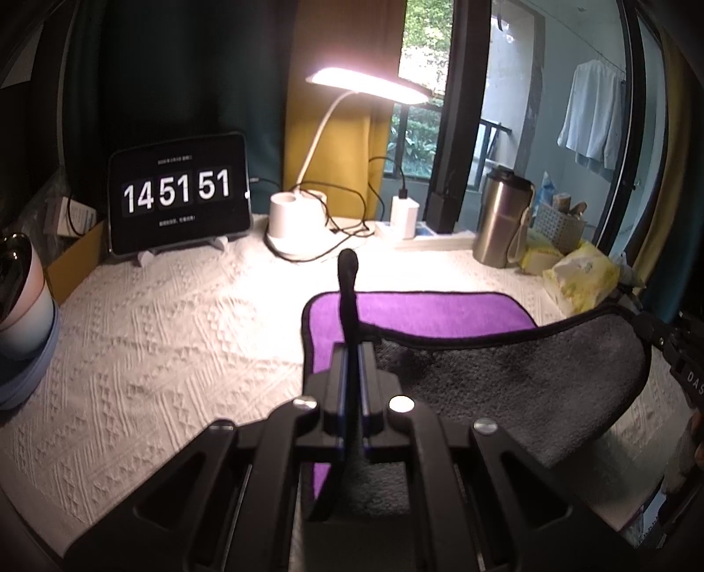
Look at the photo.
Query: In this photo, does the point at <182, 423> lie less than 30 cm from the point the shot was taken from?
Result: Yes
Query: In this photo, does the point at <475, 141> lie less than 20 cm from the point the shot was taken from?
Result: No
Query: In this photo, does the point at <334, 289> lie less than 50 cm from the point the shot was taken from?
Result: Yes
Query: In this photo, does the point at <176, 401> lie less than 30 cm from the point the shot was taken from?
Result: Yes
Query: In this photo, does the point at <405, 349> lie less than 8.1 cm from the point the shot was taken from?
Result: No
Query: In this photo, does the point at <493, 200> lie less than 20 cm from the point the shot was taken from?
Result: No
